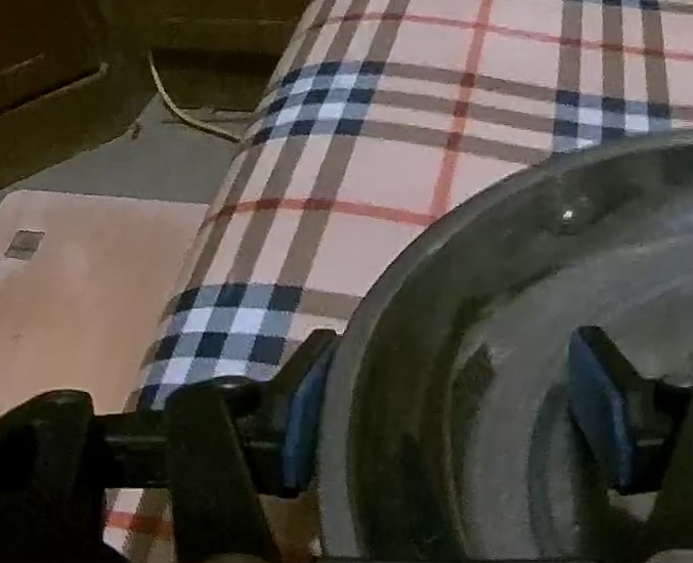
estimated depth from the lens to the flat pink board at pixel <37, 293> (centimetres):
40.4
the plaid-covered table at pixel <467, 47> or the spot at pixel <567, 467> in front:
spot at pixel <567, 467>
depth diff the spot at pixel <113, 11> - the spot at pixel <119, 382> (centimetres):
54.5
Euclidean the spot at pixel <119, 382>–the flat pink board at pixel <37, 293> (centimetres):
8.7
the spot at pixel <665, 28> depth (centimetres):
26.9
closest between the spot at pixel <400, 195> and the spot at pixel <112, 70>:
spot at pixel <400, 195>
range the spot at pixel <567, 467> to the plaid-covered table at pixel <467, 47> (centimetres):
16.9
